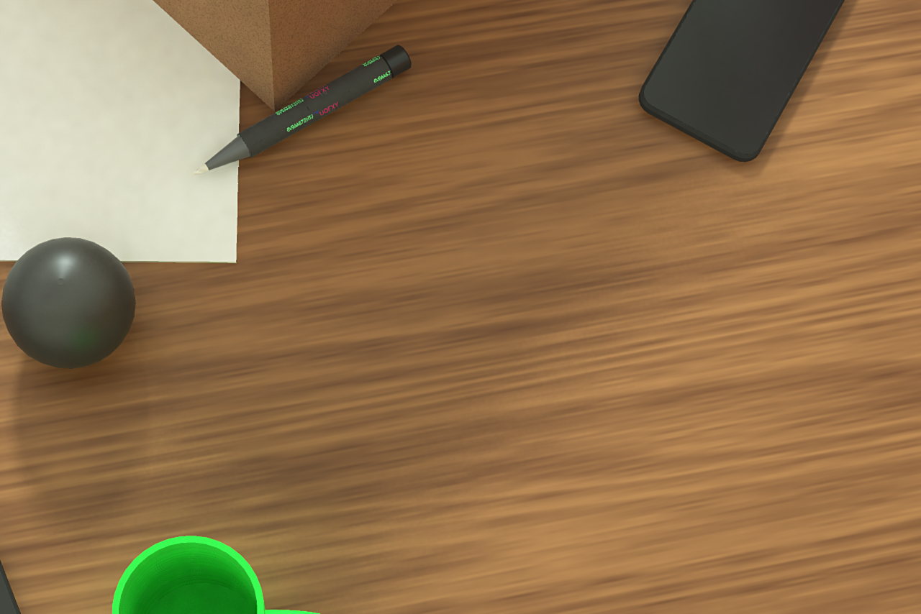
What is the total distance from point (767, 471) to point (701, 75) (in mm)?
225

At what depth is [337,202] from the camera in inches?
41.36

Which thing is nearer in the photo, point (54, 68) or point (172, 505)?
point (172, 505)

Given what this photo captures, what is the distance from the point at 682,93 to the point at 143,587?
1.318 ft

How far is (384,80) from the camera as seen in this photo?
1.063 meters

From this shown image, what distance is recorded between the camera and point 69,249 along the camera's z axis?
969mm

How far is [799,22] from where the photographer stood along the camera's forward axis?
109.5 centimetres

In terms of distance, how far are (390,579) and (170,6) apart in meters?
0.335

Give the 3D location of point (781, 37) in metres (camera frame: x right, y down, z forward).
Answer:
(0.180, -0.151, 1.091)

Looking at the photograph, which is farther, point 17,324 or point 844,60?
point 844,60

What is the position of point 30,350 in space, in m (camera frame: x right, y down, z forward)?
(-0.214, 0.022, 0.971)

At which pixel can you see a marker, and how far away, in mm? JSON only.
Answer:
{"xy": [311, 108], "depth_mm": 1049}

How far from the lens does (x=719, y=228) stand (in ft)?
3.480

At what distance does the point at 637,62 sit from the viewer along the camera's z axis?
1089 mm

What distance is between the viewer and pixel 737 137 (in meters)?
1.070

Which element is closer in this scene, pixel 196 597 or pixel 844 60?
pixel 196 597

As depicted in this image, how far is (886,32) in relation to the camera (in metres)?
1.106

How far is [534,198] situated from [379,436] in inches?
6.25
